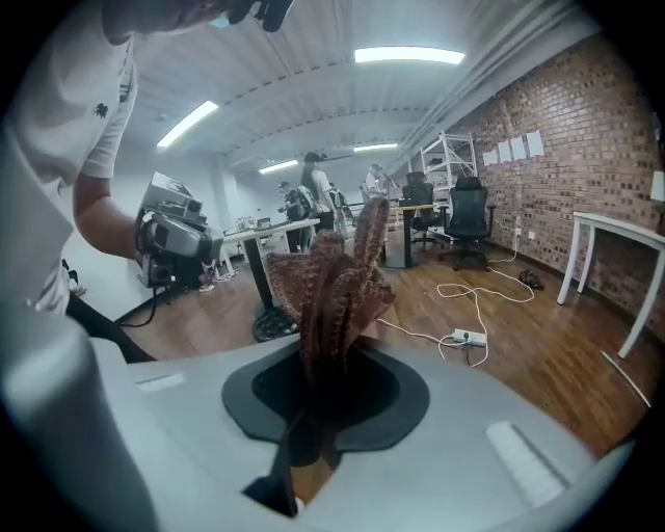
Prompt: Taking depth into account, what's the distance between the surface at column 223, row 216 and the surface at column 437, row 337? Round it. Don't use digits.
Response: Four hundred twenty-two centimetres

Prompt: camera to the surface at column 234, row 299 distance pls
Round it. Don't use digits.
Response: One hundred fifty-one centimetres

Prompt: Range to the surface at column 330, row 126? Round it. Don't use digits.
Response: Two hundred sixty-one centimetres

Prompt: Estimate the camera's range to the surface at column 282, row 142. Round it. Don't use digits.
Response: Two hundred eighty-three centimetres

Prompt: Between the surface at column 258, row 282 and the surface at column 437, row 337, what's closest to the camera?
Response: The surface at column 437, row 337

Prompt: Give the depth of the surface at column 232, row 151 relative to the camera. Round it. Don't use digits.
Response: Two hundred eighty-two centimetres

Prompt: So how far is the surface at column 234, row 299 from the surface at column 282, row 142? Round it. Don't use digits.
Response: Three hundred thirty-one centimetres

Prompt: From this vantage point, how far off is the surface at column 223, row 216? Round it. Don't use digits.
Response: Three hundred sixteen centimetres

